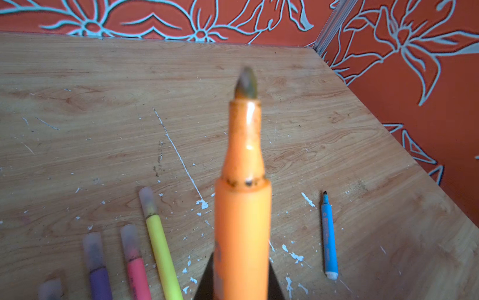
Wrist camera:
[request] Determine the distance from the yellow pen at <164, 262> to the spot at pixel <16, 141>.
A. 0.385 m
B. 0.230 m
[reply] B. 0.230 m
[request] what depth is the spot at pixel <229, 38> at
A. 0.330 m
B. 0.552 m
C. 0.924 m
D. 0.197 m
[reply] B. 0.552 m
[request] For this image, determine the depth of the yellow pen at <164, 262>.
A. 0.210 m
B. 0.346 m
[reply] A. 0.210 m
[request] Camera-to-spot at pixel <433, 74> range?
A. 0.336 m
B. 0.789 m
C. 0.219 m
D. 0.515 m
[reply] D. 0.515 m
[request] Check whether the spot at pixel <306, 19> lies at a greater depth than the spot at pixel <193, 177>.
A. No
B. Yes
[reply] B. Yes
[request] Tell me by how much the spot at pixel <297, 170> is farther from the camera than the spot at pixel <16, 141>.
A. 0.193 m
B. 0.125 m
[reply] B. 0.125 m
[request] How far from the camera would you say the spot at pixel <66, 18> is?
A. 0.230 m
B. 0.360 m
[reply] B. 0.360 m
